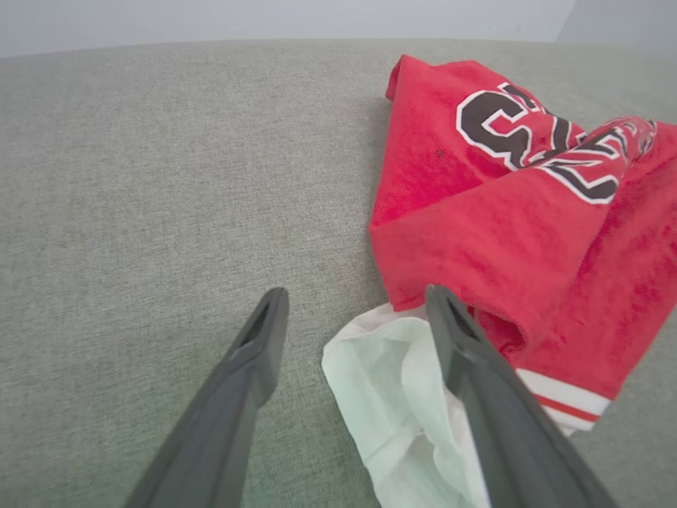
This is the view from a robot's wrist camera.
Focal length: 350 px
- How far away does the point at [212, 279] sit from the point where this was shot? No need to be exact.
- 18cm
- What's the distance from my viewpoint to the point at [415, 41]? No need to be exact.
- 33cm
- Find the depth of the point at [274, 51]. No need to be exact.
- 31cm
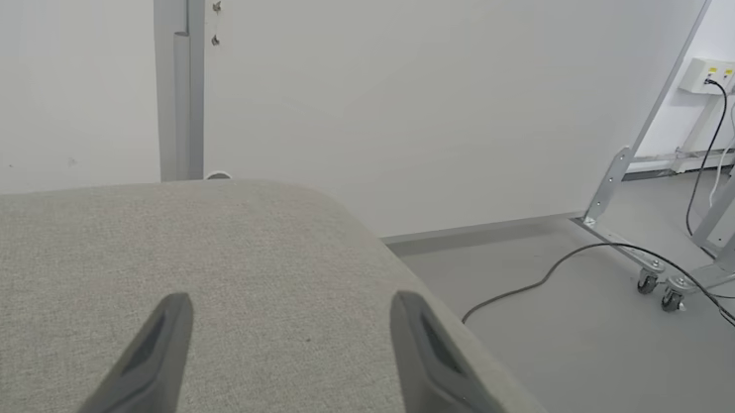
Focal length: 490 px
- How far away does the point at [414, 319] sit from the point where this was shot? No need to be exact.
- 9cm
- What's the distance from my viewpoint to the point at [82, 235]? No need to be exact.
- 32cm
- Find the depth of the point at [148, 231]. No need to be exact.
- 35cm
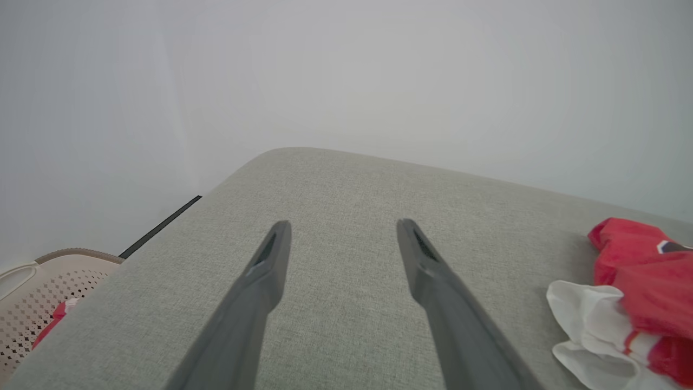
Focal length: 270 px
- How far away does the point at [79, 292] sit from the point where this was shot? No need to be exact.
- 49cm
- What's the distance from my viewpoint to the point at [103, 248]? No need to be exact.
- 61cm
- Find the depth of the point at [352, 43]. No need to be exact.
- 52cm
